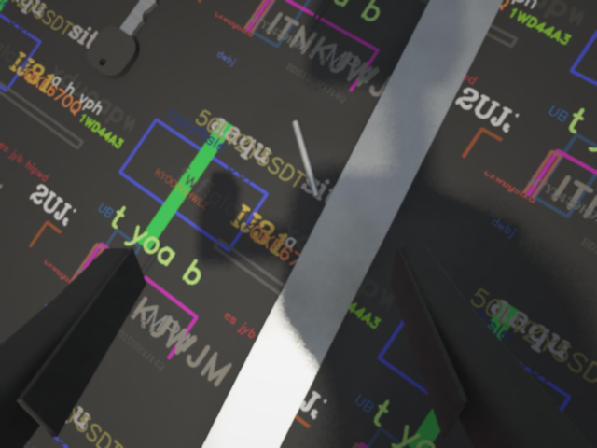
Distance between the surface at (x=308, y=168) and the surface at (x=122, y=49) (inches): 4.5 inches
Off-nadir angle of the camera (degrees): 8°
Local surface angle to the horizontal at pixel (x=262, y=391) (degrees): 0°
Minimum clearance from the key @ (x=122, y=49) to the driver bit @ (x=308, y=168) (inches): 3.5 inches
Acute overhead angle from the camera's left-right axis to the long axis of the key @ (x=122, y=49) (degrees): 54°
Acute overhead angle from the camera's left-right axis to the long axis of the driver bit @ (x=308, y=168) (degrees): 75°
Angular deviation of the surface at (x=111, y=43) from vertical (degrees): 90°
